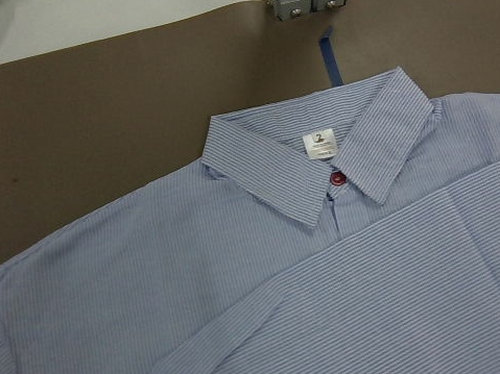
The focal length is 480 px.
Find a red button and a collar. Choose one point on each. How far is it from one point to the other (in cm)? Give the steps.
Red button: at (338, 178), depth: about 38.5 cm
Collar: at (386, 109), depth: about 39.7 cm
Gap in the image plane: about 7.0 cm
Depth gap = 39.7 - 38.5 = 1.2 cm
Total distance = sqrt(gap in the image plane^2 + depth gap^2) = sqrt(7.0^2 + 1.2^2) = 7.1 cm
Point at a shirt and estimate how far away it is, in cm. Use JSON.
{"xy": [71, 326], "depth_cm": 35.0}
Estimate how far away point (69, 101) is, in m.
0.416
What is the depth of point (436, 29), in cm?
43.8
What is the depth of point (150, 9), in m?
0.576
